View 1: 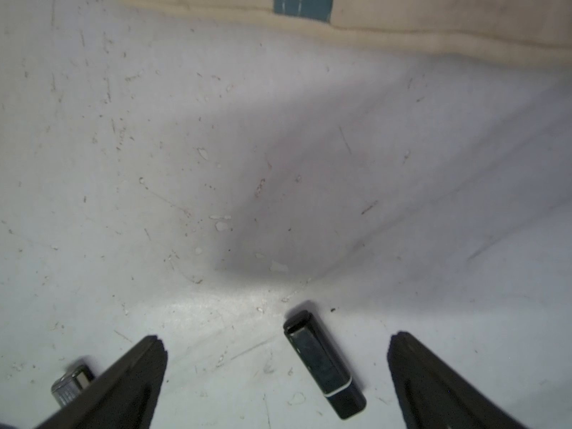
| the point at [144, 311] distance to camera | 5 inches |
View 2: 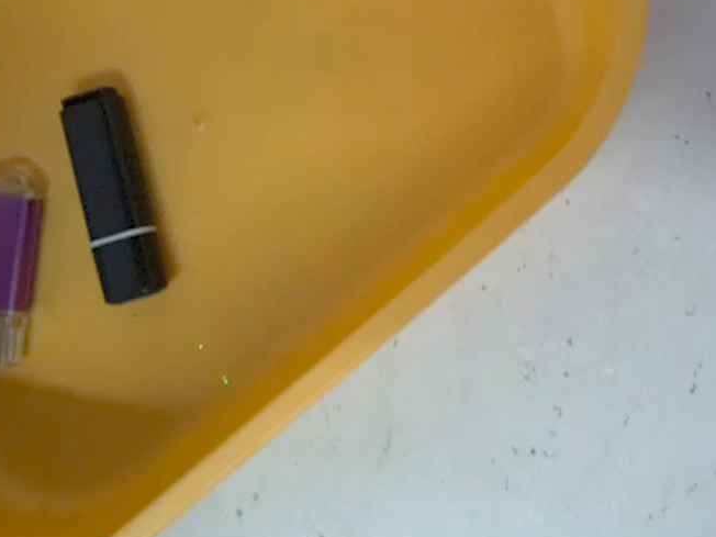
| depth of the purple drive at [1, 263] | 10 inches |
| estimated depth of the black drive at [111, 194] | 9 inches |
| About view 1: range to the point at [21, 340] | 5 inches |
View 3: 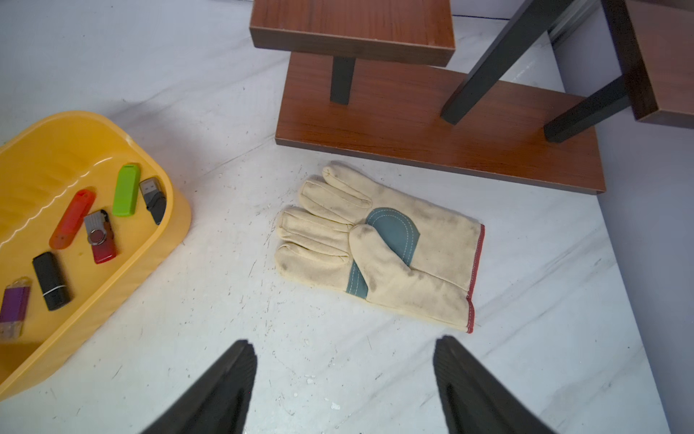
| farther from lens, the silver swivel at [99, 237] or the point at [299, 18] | the silver swivel at [99, 237] |
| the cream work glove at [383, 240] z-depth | 12 inches |
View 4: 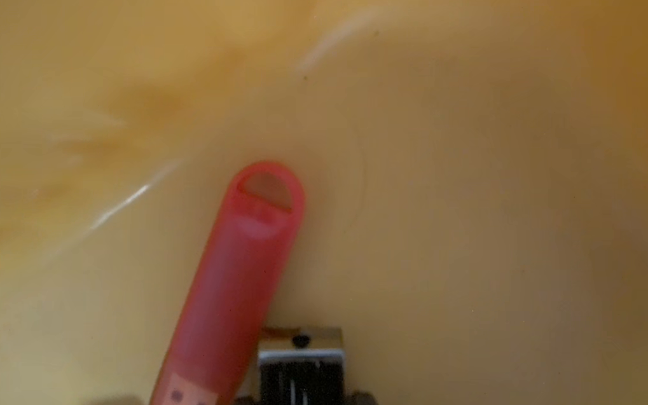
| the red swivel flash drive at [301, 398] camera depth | 3 inches |
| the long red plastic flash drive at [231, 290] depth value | 4 inches |
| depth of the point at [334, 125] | 4 inches |
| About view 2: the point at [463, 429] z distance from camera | 9 inches |
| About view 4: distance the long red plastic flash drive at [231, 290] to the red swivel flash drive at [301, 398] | 1 inch |
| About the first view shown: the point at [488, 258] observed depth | 5 inches |
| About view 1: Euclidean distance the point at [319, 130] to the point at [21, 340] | 8 inches |
